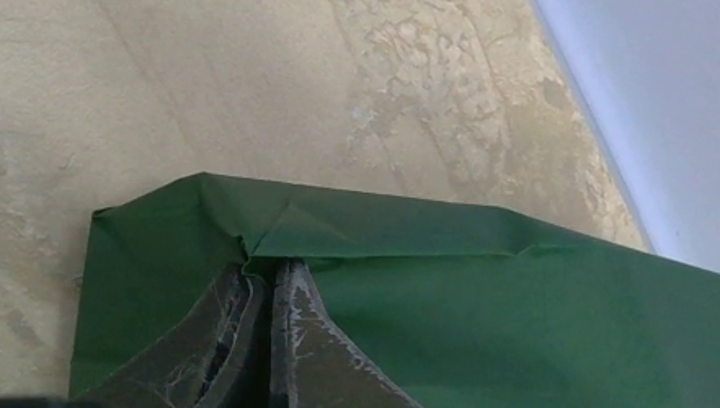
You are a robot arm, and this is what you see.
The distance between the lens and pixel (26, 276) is 0.19 m.
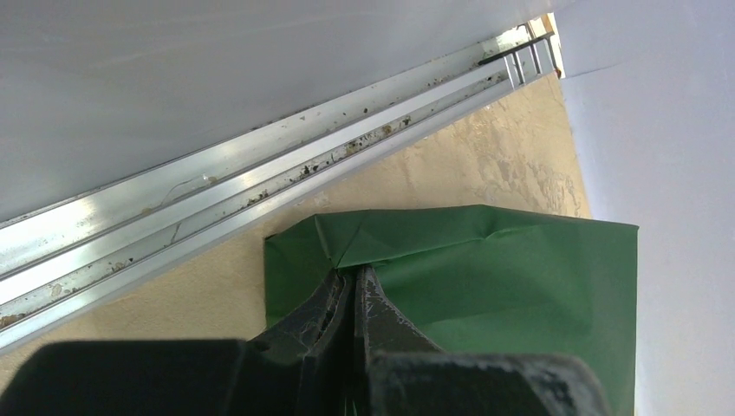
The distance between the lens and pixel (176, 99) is 0.19 m.
